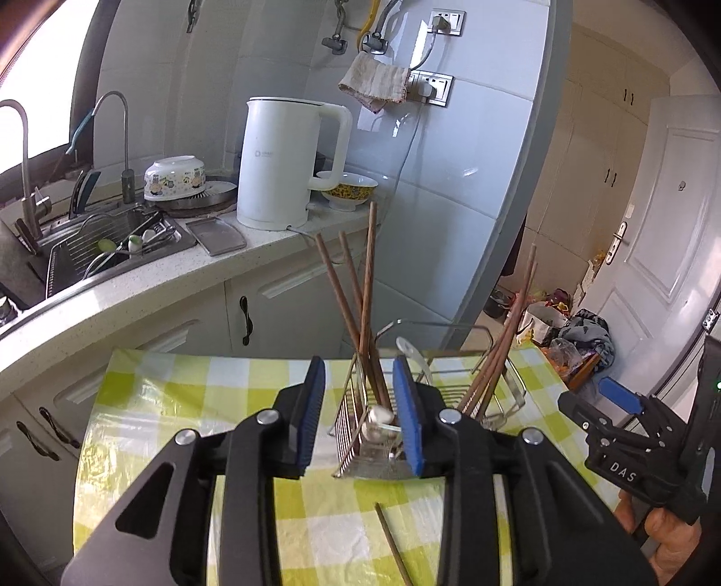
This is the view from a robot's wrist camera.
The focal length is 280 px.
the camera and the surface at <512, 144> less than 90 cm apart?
Yes.
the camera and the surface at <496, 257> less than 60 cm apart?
No.
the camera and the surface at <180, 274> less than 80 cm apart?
Yes.
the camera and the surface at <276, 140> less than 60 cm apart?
Yes.
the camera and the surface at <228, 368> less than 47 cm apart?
Yes.
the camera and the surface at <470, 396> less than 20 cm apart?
No.
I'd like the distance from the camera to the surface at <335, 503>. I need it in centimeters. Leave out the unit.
23.3
